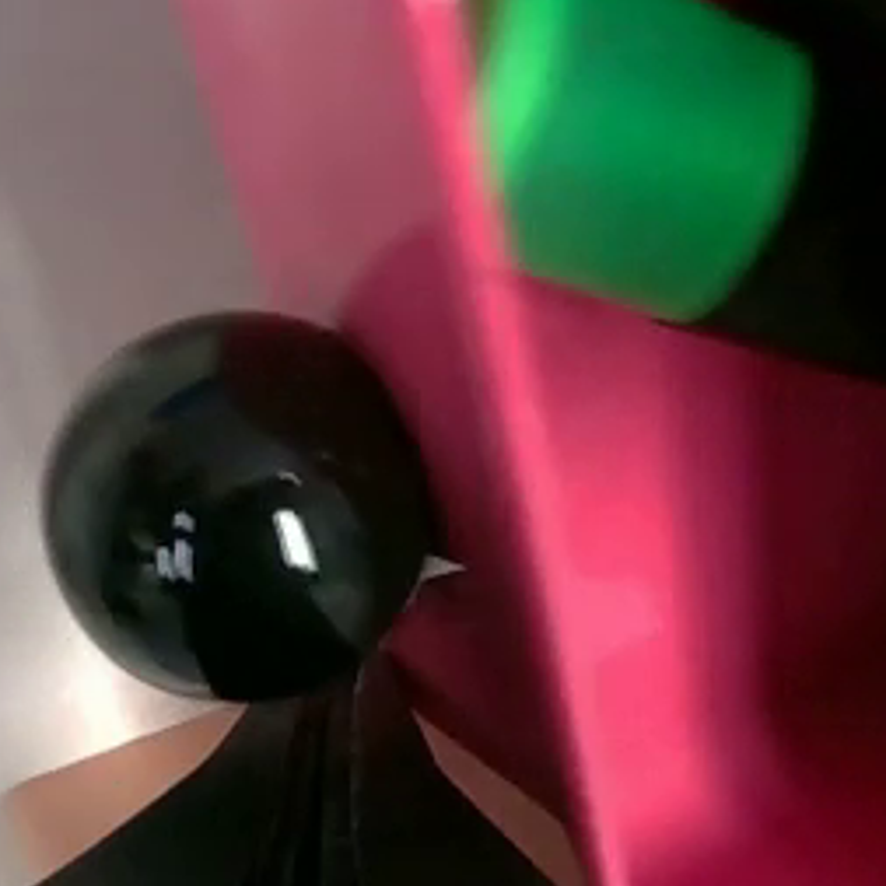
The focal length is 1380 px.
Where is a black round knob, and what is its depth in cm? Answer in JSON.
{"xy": [232, 485], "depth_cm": 9.7}
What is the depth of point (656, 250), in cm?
11.3
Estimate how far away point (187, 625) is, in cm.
9.9
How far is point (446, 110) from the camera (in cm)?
7.6
